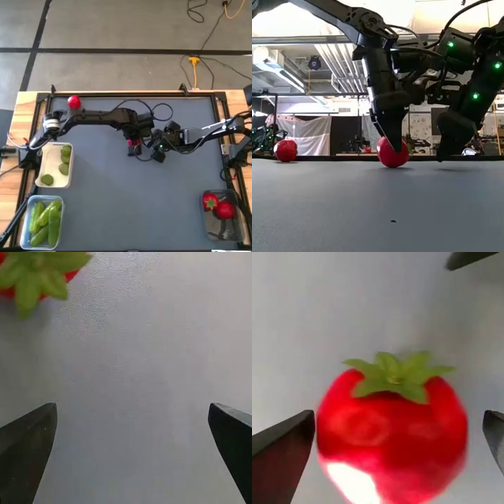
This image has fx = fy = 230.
1. Is the tomato near <14, 269> on the gripper's right or left side? Format: JSON
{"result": "left"}
2. Can you tell how far the tomato near <14, 269> is from the camera? (in inches) Format: JSON
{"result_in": 3}
3. Would you say the end effector should go up or down, in its camera view, to point directly at the tomato near <14, 269>? Format: JSON
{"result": "up"}
